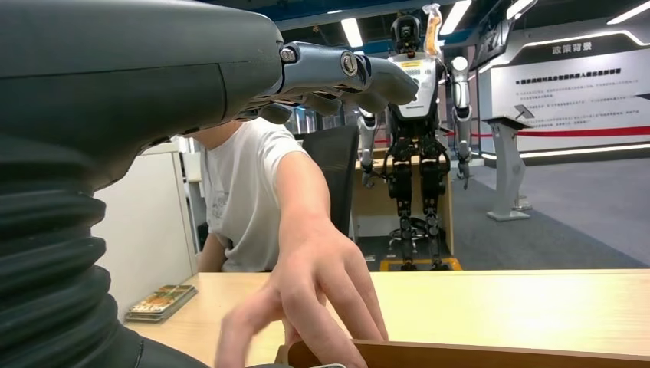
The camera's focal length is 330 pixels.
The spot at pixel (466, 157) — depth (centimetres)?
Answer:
Around 199 cm.
